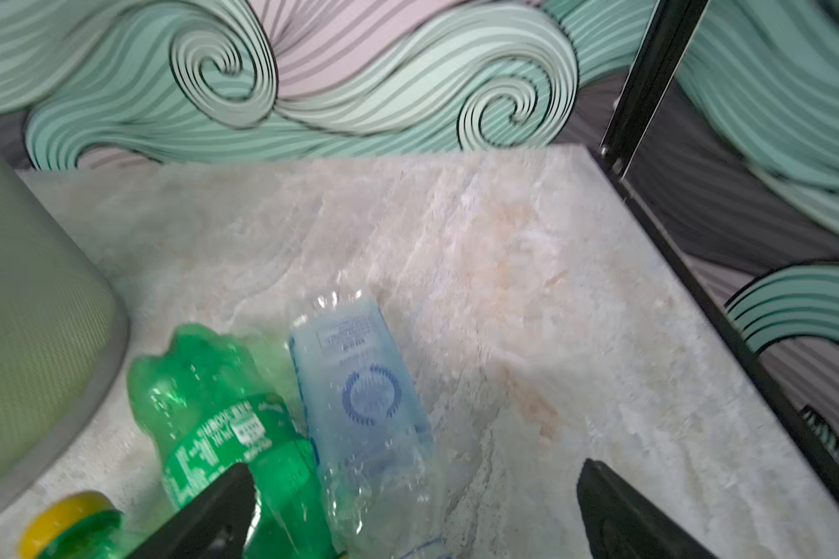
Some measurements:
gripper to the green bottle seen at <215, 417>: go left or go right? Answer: left
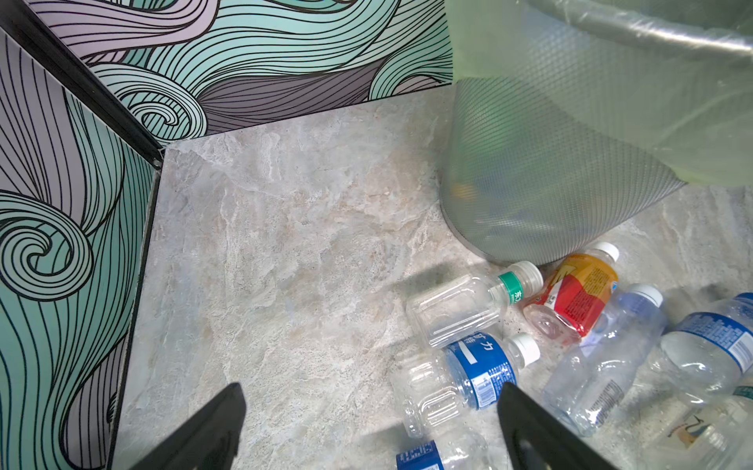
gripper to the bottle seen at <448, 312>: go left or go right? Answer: right
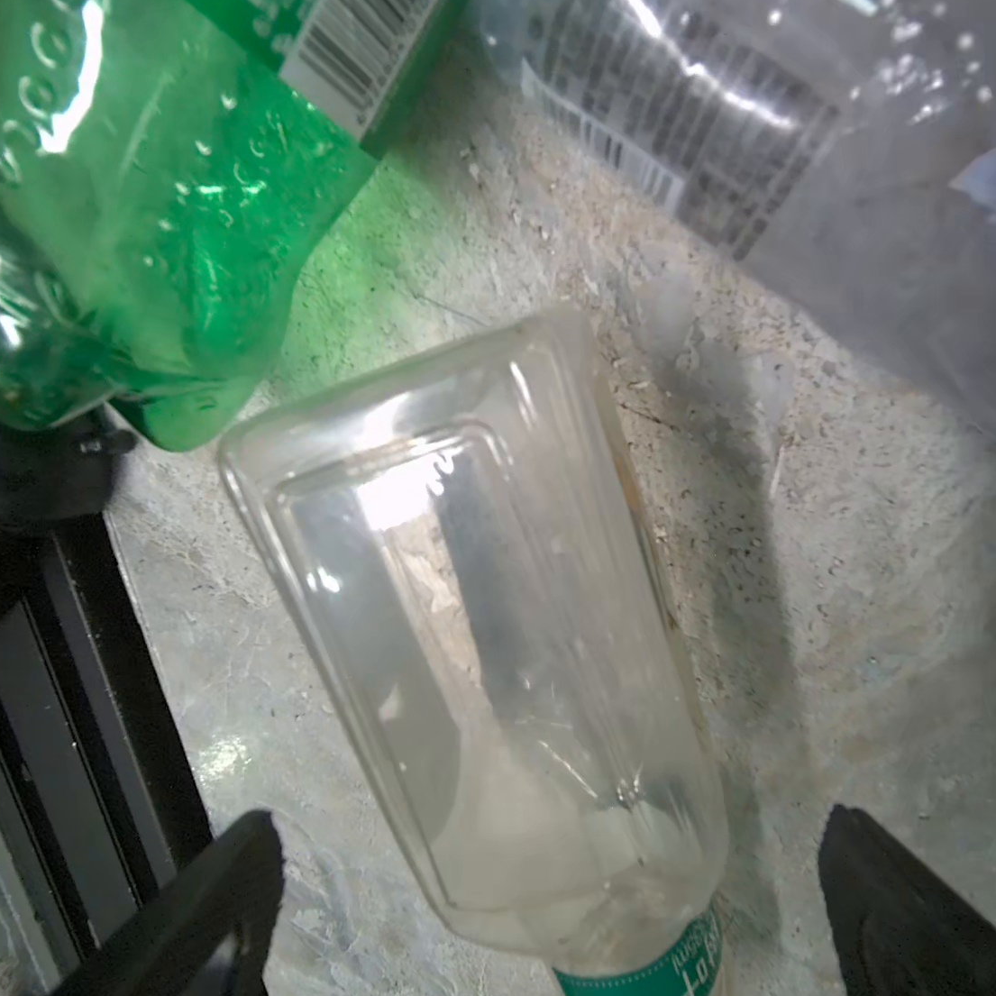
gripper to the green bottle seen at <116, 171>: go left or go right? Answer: left
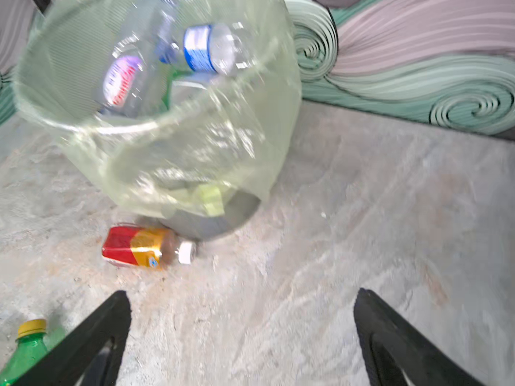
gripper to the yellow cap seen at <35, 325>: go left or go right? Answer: left
